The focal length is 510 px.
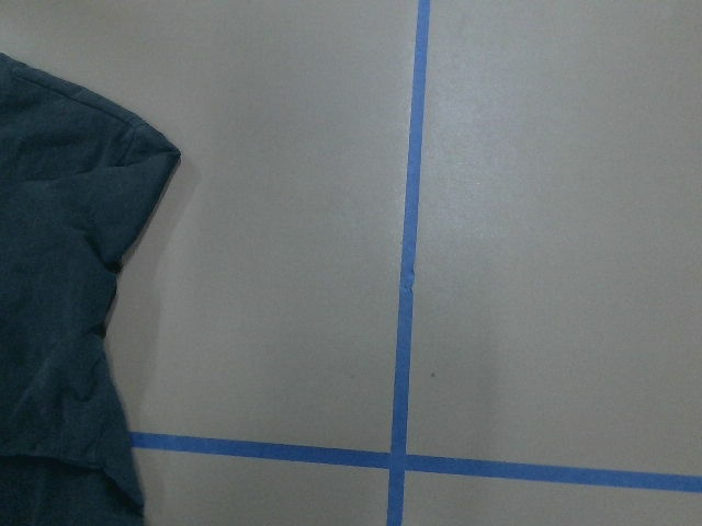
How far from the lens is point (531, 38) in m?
0.419

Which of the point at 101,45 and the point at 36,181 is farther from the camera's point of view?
the point at 101,45

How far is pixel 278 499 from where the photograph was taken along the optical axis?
326 mm

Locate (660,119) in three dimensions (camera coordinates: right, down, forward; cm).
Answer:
(24.0, -11.0, 39.4)

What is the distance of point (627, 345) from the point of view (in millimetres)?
346

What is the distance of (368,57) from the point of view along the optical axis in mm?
420

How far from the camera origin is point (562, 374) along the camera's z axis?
0.342 meters

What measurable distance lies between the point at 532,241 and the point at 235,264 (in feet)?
0.716

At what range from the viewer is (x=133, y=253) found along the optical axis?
1.254ft

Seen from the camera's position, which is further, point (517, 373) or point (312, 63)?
point (312, 63)

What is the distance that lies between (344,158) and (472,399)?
0.201m

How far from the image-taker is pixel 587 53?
1.356 ft

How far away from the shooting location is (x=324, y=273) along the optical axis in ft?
1.209

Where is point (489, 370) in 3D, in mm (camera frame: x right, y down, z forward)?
(93, 75, 345)

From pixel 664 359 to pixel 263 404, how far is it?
0.895 ft

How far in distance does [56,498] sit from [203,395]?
11.1 cm

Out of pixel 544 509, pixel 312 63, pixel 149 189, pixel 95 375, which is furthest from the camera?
pixel 312 63

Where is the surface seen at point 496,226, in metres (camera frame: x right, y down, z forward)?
(0.106, -0.026, 0.374)

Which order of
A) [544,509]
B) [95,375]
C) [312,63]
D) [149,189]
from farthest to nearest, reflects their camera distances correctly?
[312,63] > [149,189] > [95,375] > [544,509]

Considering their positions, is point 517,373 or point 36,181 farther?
point 36,181

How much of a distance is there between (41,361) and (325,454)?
20.9cm

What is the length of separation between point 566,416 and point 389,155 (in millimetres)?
225

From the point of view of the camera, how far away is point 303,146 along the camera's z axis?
39.9 centimetres
